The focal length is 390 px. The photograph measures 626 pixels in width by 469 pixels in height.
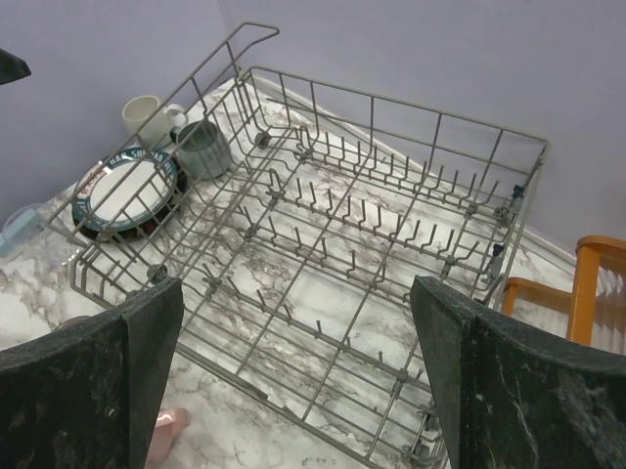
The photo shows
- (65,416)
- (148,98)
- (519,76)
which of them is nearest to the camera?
(65,416)

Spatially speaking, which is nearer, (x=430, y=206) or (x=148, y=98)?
(x=430, y=206)

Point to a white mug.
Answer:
(152, 128)

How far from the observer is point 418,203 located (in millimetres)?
676

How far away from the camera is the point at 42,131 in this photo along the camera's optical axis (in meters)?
0.734

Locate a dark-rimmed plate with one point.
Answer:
[127, 191]

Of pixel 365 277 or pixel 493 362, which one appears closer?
pixel 493 362

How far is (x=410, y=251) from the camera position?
627 millimetres

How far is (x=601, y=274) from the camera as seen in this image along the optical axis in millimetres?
436

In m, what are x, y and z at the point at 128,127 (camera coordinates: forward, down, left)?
(0.770, -0.219, 0.375)

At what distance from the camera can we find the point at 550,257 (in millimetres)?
600

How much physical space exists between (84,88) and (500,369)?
34.86 inches

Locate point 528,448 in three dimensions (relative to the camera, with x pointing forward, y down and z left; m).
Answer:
(0.074, 0.041, -0.041)

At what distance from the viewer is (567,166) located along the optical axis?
1.675ft

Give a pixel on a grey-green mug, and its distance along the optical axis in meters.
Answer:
[203,149], 0.685 meters

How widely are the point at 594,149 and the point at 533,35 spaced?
159mm

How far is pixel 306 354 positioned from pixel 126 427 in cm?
47.2

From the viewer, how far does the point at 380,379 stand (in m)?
0.526

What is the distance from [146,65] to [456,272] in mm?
742

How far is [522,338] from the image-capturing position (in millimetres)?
84
